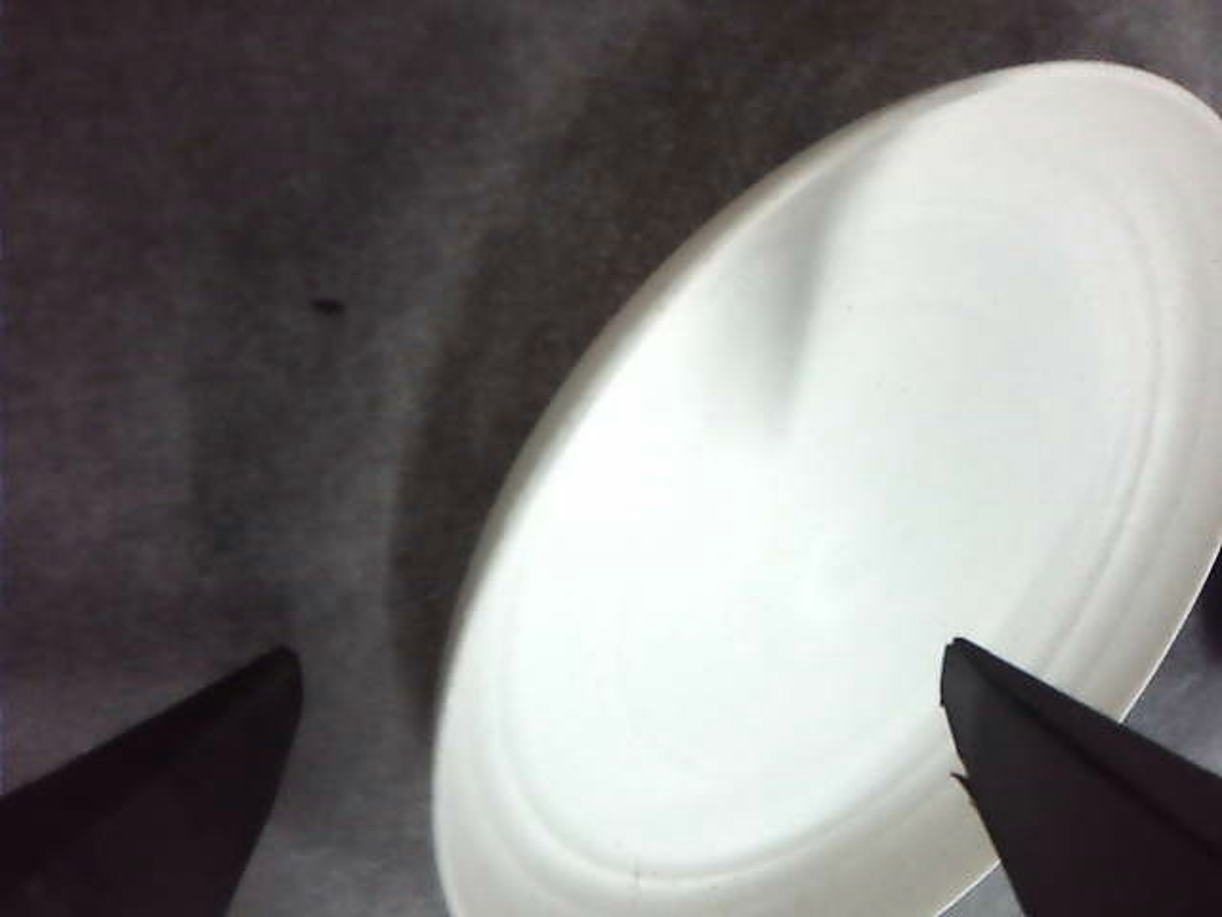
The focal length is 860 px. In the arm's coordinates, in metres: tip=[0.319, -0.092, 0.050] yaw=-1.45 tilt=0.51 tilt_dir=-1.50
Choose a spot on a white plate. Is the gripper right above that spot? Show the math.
White plate: at (905, 411)
Spot straight below the gripper: (561, 592)
Error right in the image ≈ 0.075 m
Error up in the image ≈ 0.019 m
Image right, in the arm's axes = (cos(yaw), sin(yaw)) = (cos(-1.45), sin(-1.45)) = (0.121, -0.993)
Image up, in the arm's axes = (-sin(yaw), cos(yaw)) = (0.993, 0.121)
Move = error right × image right + error up × image up = 0.075 × (0.121, -0.993) + 0.019 × (0.993, 0.121) = (0.028, -0.072) m
New position = tip + move = (0.319, -0.092) + (0.028, -0.072) = (0.347, -0.164) m
Distance to move = √(0.028² + (-0.072)²) = 0.077 m
Lined up (within 0.02 m)? 0.077 ≥ 0.02, so no
